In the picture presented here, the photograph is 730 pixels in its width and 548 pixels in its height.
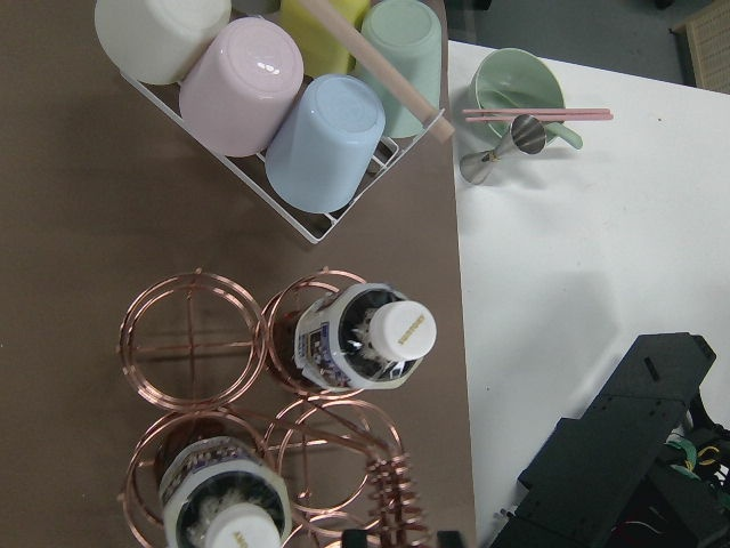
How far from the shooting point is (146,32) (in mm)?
354

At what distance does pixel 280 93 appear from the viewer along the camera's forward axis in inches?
13.65

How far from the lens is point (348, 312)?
32.6 centimetres

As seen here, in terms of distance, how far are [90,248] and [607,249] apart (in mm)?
649

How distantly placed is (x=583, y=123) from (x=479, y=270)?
0.960 feet

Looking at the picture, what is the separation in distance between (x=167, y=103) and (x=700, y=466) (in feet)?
2.37

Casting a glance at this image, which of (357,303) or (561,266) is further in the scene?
(561,266)

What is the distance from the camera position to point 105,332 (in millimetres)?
428

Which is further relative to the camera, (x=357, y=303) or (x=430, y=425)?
(x=430, y=425)

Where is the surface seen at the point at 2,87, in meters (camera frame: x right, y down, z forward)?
(-0.296, -0.155, 0.430)

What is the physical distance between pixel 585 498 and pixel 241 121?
48.2cm

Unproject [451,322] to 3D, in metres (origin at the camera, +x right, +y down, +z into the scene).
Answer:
(0.086, 0.046, 0.533)

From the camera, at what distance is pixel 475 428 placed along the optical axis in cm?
63.0

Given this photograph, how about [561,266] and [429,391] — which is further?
[561,266]

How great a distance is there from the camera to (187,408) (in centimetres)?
42.1

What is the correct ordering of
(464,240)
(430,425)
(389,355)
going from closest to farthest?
(389,355) < (430,425) < (464,240)

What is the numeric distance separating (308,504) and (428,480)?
0.12m

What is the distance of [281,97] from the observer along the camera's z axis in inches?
13.76

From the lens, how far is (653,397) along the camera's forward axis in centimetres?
58.7

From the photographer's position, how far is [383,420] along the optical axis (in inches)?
19.38

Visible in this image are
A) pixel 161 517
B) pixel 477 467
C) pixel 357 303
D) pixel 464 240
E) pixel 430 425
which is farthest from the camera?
pixel 464 240

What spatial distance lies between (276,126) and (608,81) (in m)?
0.63

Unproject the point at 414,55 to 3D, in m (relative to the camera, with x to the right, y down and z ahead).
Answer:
(0.035, -0.156, 0.374)
